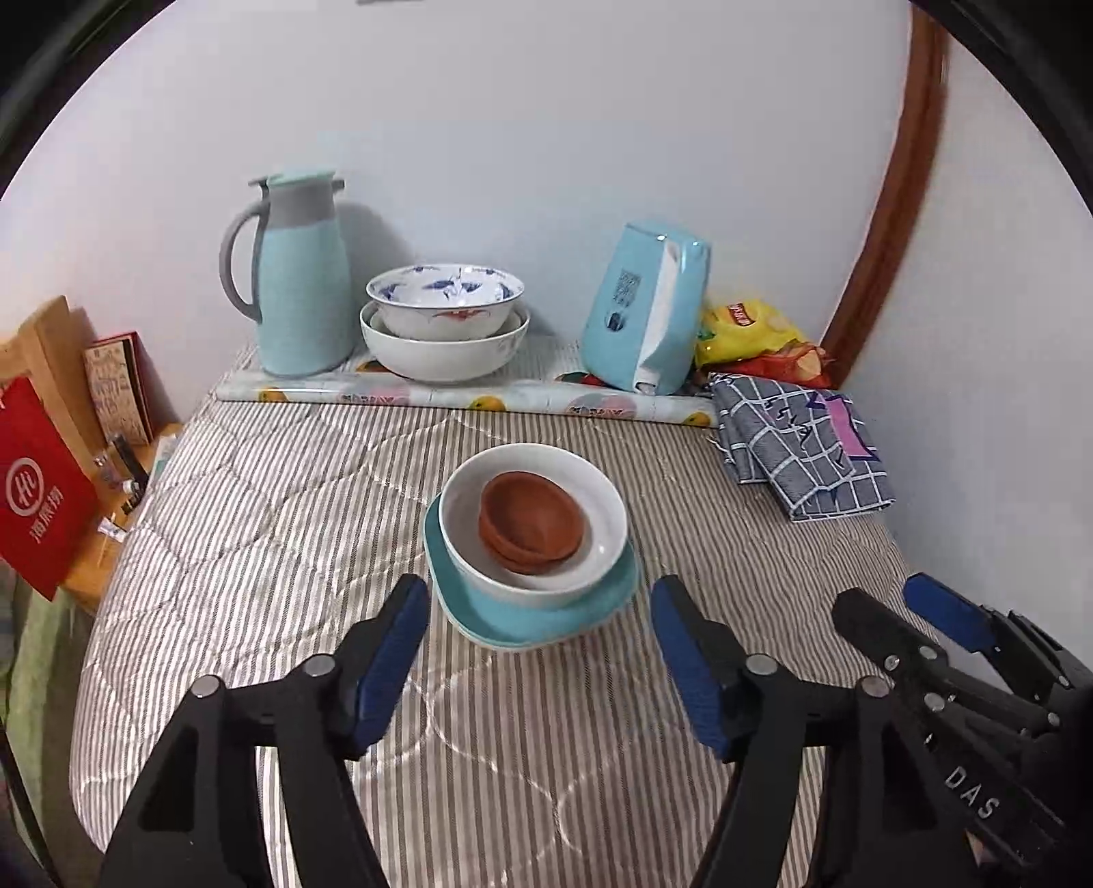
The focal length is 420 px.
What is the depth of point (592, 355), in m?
0.503
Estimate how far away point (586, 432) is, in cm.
44.6
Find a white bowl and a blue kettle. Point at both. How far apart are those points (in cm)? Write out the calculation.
White bowl: at (602, 540), depth ~ 27.8 cm
Blue kettle: at (646, 313), depth ~ 43.2 cm
Offset across the image ~ 23.6 cm
Depth offset = 43.2 - 27.8 = 15.4 cm
Distance = sqrt(offset across the image**2 + depth offset**2) = sqrt(23.6**2 + 15.4**2) = 28.2 cm
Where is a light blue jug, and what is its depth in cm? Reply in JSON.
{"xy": [298, 279], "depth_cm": 36.3}
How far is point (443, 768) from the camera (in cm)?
20.9
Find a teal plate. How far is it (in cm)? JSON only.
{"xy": [547, 615], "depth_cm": 25.9}
